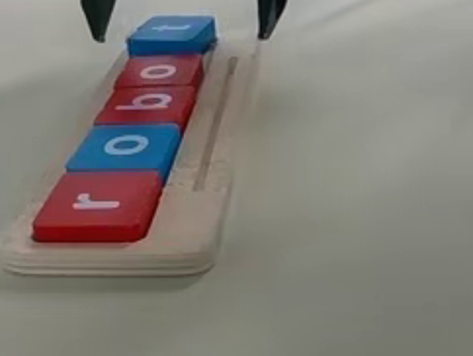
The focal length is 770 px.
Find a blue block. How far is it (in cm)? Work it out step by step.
Position in the image: (169, 34)
Edges: (129, 37), (215, 33)
Span in pixels = √((215 − 129)² + (37 − 33)²) = 86 px
Real span ≈ 4.0 cm
Distance from the camera = focal length × real span / span in pixels = 770 × 4.0 / 86 = 35.8 cm
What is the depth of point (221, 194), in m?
0.237
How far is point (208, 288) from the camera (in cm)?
21.1
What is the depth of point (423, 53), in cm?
33.9
